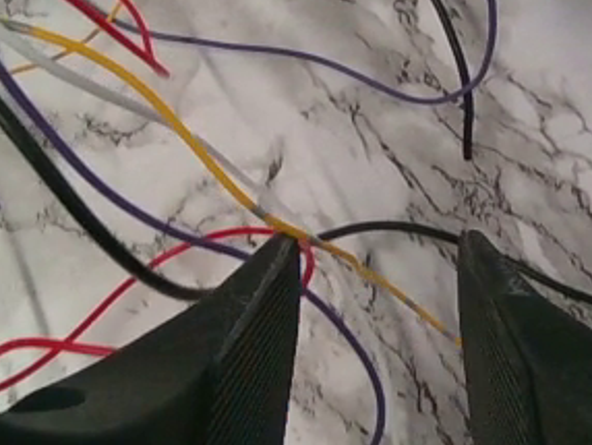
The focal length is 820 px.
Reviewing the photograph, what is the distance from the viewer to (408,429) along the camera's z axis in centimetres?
21.2

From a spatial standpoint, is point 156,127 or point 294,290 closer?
point 294,290

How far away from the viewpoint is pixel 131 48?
255 millimetres

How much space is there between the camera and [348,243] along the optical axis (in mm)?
230

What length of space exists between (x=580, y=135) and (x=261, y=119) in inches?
3.79

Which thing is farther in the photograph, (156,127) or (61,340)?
(156,127)

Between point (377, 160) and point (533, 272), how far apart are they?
55 millimetres

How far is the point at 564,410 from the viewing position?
0.070 m

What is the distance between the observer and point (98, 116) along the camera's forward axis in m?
0.247

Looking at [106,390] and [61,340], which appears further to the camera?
[61,340]

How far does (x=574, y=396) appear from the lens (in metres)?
0.075

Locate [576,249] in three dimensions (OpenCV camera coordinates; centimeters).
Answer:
(8.0, 0.8, 22.6)

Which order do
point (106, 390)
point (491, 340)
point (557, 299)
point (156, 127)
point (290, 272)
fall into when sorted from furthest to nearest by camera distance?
point (156, 127) > point (557, 299) > point (290, 272) > point (491, 340) > point (106, 390)

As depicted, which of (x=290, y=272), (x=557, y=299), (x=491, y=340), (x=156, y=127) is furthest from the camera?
(x=156, y=127)

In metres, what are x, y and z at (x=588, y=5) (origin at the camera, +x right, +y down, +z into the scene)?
(0.096, -0.071, 0.254)

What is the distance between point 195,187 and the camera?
23.8 centimetres

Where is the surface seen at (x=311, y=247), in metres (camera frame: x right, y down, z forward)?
(0.005, 0.007, 0.230)

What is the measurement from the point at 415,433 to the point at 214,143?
0.099m

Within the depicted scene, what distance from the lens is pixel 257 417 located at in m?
0.109

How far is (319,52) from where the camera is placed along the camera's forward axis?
0.251 m

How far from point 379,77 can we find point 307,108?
0.025 meters

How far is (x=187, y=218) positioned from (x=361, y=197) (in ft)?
0.162

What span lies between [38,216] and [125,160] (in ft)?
0.092
